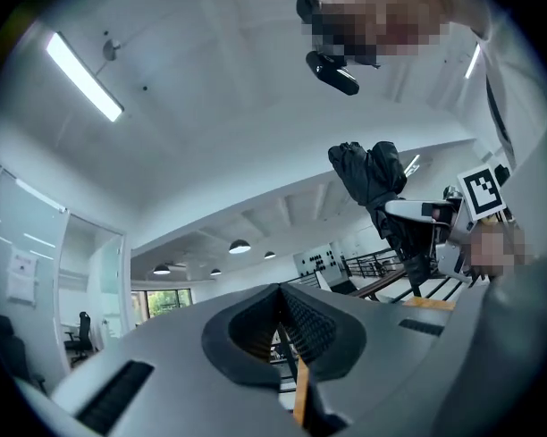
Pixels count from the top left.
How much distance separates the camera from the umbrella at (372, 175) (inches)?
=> about 8.0 in
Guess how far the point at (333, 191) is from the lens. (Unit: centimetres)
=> about 489.2 cm
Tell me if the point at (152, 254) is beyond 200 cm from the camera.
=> yes
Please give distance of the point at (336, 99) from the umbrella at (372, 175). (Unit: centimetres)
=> about 246.1 cm
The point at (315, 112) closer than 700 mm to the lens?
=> no
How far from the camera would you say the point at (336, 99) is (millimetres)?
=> about 1623 mm
